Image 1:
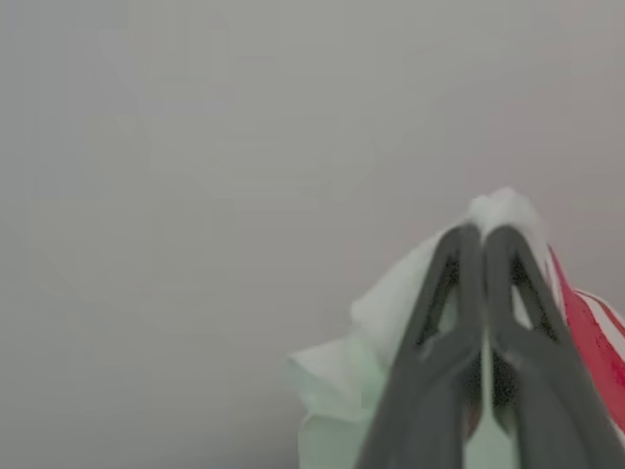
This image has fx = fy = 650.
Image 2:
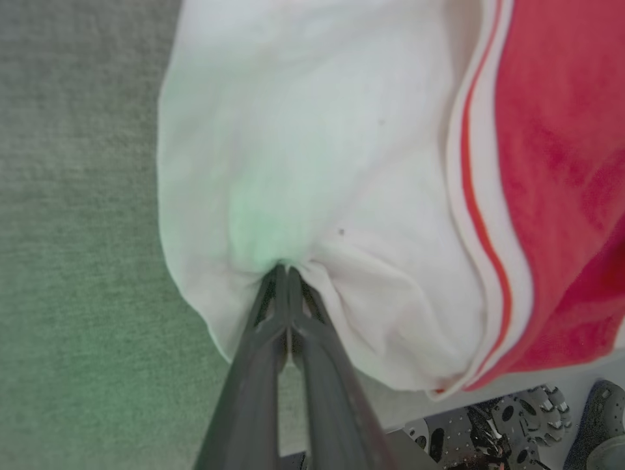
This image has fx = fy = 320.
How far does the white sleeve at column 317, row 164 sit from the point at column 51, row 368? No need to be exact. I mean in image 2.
approximately 9 centimetres
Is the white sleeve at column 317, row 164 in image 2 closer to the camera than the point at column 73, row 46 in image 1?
yes
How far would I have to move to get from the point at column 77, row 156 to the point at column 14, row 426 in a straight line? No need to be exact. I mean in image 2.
approximately 8 centimetres
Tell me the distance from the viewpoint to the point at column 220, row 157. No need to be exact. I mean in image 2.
approximately 8 centimetres
